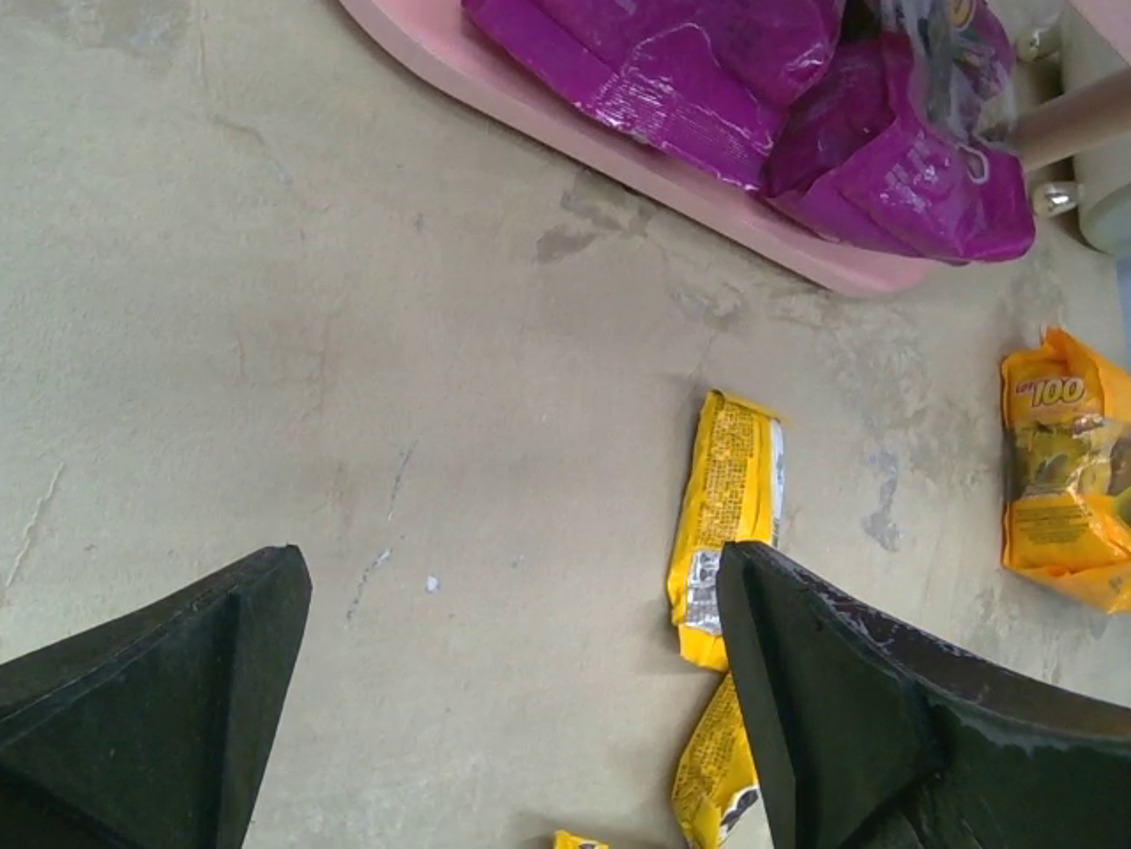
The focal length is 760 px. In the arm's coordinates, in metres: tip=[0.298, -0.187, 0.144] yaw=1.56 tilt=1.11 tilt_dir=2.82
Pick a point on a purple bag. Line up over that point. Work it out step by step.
Purple bag: at (684, 71)
Where the gripper would land: (325, 569)
Gap right in the picture ≈ 0.097 m
Gap up in the picture ≈ 0.178 m
Picture right, in the arm's axes = (cos(yaw), sin(yaw)) = (cos(1.56), sin(1.56)) = (0.011, 1.000)
Picture up, in the arm's axes = (-sin(yaw), cos(yaw)) = (-1.000, 0.011)
Move = gap right × picture right + gap up × picture up = 0.097 × (0.011, 1.000) + 0.178 × (-1.000, 0.011) = (-0.177, 0.099) m
New position = tip + move = (0.298, -0.187) + (-0.177, 0.099) = (0.121, -0.088) m
Distance to move = √((-0.177)² + 0.099²) = 0.203 m
Already lined up (within 0.02 m)? 0.203 ≥ 0.02, so no
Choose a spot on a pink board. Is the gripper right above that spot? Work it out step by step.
Pink board: at (419, 43)
Where the gripper would land: (325, 569)
Gap right in the picture ≈ 0.012 m
Gap up in the picture ≈ 0.184 m
Picture right, in the arm's axes = (cos(yaw), sin(yaw)) = (cos(1.56), sin(1.56)) = (0.011, 1.000)
Picture up, in the arm's axes = (-sin(yaw), cos(yaw)) = (-1.000, 0.011)
Move = gap right × picture right + gap up × picture up = 0.012 × (0.011, 1.000) + 0.184 × (-1.000, 0.011) = (-0.184, 0.014) m
New position = tip + move = (0.298, -0.187) + (-0.184, 0.014) = (0.114, -0.173) m
Distance to move = √((-0.184)² + 0.014²) = 0.185 m
Lined up (within 0.02 m)? 0.185 ≥ 0.02, so no
